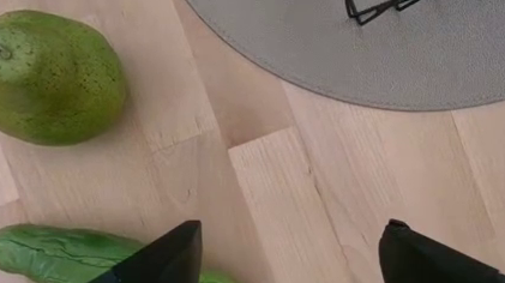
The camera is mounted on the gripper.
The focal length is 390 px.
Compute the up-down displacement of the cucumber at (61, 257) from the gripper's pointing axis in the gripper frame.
down: 63 mm
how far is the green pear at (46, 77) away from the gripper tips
140 mm
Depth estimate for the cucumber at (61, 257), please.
214 mm
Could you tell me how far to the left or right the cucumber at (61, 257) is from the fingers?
left: 117 mm
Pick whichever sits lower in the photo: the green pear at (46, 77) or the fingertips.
the fingertips
